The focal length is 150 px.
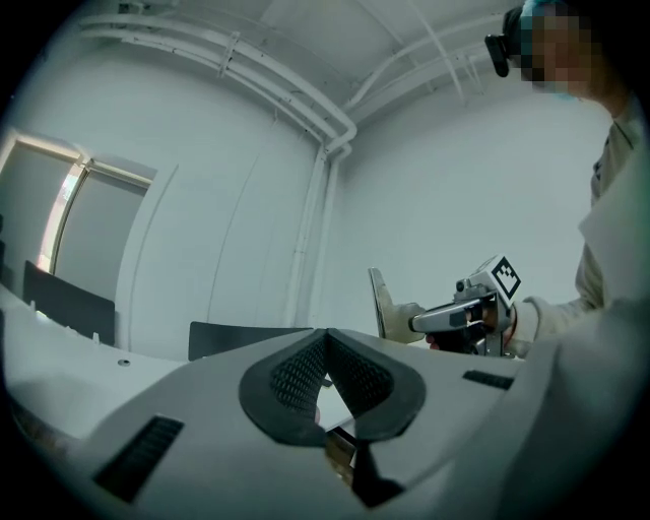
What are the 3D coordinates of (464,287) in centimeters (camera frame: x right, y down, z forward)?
(23.4, 5.2, 20.4)

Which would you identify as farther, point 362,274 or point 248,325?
point 362,274

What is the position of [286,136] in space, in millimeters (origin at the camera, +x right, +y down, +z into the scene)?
(-388, -1200, 1261)

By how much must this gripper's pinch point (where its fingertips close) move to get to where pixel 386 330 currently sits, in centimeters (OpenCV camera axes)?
(8.0, 5.3, 9.2)

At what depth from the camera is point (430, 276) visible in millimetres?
924

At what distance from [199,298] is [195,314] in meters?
0.101

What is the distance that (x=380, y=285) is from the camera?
22.0 centimetres

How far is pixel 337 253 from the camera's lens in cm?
147.6

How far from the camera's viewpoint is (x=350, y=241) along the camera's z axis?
1.454 meters

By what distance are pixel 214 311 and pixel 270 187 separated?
98.1cm

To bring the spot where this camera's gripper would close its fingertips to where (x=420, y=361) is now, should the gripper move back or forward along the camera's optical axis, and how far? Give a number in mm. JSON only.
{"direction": "back", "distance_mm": 61}

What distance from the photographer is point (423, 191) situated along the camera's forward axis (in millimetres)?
1103

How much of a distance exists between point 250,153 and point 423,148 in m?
1.592

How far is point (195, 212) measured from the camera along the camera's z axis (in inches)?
29.54

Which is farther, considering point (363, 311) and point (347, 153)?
point (347, 153)

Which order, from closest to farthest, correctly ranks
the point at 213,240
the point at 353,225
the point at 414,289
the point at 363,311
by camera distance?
the point at 213,240
the point at 414,289
the point at 363,311
the point at 353,225

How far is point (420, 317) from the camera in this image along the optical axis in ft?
0.609

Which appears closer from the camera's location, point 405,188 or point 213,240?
point 213,240

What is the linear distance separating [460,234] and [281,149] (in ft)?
5.289

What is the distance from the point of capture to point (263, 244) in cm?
105.3

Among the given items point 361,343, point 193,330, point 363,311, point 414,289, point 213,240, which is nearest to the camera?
point 361,343

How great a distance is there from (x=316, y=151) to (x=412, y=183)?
42.72 inches

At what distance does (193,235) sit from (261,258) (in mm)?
466

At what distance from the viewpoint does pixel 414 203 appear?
1130 mm

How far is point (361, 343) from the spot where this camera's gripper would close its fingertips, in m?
0.039

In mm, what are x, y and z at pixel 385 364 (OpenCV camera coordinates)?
(24, 44, 53)

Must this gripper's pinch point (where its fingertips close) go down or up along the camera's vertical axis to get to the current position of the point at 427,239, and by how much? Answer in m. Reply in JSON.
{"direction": "up", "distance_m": 0.188}
